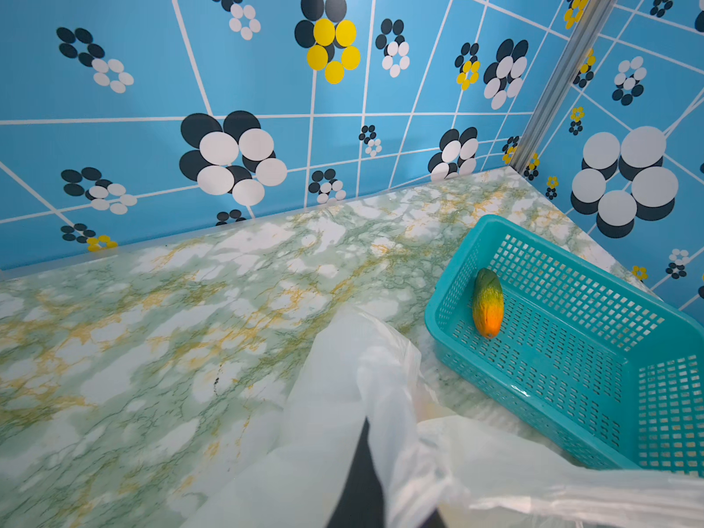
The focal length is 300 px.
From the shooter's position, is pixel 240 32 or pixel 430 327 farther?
pixel 240 32

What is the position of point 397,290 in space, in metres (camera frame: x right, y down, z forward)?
(0.081, 0.040, 0.503)

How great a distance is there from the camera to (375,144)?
0.593 meters

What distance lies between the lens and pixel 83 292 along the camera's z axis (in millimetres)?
470

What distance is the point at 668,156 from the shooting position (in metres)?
0.498

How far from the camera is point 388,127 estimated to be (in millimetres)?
578

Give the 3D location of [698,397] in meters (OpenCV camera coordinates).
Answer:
(0.429, 0.157, 0.332)

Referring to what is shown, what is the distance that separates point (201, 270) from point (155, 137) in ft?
0.627

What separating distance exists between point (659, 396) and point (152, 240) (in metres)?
0.815

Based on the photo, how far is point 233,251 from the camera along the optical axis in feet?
1.739

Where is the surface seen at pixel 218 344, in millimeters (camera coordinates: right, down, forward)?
(-179, 101, 434)

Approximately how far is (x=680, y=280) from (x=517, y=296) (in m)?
0.366

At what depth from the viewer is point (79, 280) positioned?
481mm

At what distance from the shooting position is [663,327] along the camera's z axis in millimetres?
395

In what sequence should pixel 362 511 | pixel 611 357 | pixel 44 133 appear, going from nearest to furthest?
pixel 362 511 → pixel 44 133 → pixel 611 357

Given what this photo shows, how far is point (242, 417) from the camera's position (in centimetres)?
38.4

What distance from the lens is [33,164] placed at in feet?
1.394

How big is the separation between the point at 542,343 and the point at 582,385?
0.071 m

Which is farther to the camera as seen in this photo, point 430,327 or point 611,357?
point 611,357

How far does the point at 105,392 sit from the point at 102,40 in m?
0.382

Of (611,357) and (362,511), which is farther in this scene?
(611,357)

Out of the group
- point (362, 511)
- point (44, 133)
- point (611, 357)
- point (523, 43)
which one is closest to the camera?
point (362, 511)

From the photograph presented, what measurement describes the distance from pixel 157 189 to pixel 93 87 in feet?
0.482
